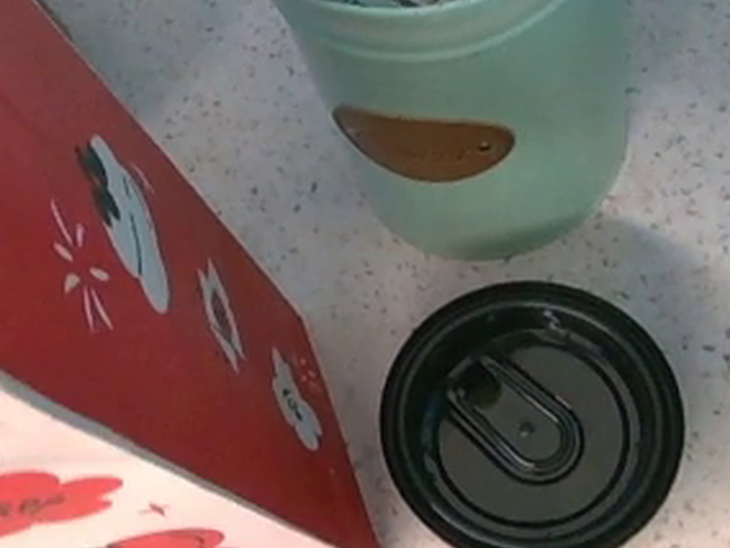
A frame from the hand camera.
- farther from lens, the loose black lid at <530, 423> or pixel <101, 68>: pixel <101, 68>
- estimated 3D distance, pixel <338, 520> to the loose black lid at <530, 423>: 2.8 inches
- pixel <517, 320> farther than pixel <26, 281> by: 7.2 inches
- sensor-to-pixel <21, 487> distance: 6.6 inches
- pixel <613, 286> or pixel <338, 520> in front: pixel <338, 520>
